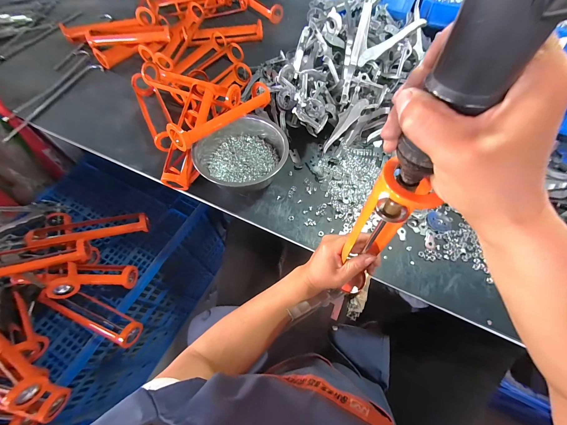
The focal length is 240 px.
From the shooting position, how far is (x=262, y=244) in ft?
1.805

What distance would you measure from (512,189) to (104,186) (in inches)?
36.78

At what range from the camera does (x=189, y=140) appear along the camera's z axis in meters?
0.446

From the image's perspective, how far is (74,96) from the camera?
2.138 feet

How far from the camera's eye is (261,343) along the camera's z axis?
0.357 meters

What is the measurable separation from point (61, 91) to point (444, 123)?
90.7cm

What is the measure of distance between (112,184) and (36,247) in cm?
27.4

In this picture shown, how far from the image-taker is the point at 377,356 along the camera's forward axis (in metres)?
0.473

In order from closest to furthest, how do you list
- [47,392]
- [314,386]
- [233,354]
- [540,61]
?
1. [540,61]
2. [314,386]
3. [233,354]
4. [47,392]

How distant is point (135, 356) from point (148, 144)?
63.8 centimetres

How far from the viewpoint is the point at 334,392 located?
289 mm

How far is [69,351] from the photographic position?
541 mm

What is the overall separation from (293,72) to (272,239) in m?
0.386

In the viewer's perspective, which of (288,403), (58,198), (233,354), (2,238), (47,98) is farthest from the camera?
(58,198)

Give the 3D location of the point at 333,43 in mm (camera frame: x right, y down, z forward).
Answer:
(107, -358, 512)

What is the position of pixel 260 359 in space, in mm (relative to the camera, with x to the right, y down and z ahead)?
(-40, 262, 429)

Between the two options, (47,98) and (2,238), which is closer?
(2,238)

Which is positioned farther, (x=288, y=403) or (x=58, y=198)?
(x=58, y=198)

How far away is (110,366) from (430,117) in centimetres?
91.4

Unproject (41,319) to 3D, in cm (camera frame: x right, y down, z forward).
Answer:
(-57.0, 25.2, 56.9)

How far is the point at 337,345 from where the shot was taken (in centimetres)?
50.3

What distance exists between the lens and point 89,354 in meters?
0.530

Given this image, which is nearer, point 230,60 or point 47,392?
point 47,392
